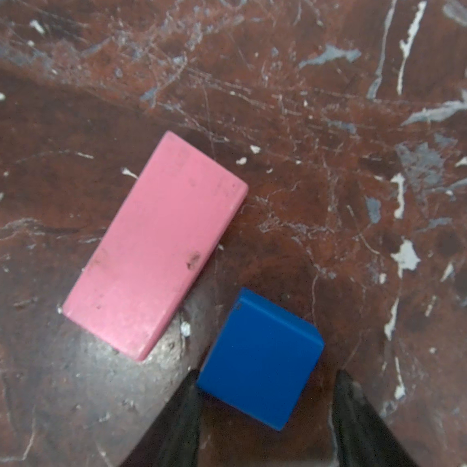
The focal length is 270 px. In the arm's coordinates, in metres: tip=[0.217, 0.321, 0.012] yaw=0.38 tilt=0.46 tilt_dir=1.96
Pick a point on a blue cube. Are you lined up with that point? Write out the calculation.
Blue cube: at (261, 360)
Where the gripper would land: (262, 382)
Offset right in the picture ≈ 0.000 m
Offset up in the picture ≈ 0.014 m
Picture right, in the arm's axes = (cos(yaw), sin(yaw)) = (cos(0.38), sin(0.38)) = (0.929, 0.371)
Picture up, in the arm's axes = (-sin(yaw), cos(yaw)) = (-0.371, 0.929)
Move = offset right * picture right + offset up * picture up = 0.000 * (0.929, 0.371) + 0.014 * (-0.371, 0.929) = (-0.005, 0.013) m
Goal = tip + move = (0.217, 0.321) + (-0.005, 0.013) = (0.212, 0.334) m
Distance to move = sqrt((-0.005)^2 + 0.013^2) = 0.014 m
Lined up (within 0.02 m)? 0.014 < 0.02, so yes
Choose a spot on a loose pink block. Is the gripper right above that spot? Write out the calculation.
Loose pink block: at (156, 243)
Where the gripper would land: (262, 382)
Offset right in the picture ≈ -0.031 m
Offset up in the picture ≈ 0.046 m
Picture right, in the arm's axes = (cos(yaw), sin(yaw)) = (cos(0.38), sin(0.38)) = (0.929, 0.371)
Picture up, in the arm's axes = (-sin(yaw), cos(yaw)) = (-0.371, 0.929)
Move = offset right * picture right + offset up * picture up = -0.031 * (0.929, 0.371) + 0.046 * (-0.371, 0.929) = (-0.046, 0.031) m
Goal = tip + move = (0.217, 0.321) + (-0.046, 0.031) = (0.171, 0.352) m
Distance to move = sqrt((-0.046)^2 + 0.031^2) = 0.055 m
Lined up (within 0.02 m)? 0.055 >= 0.02, so no
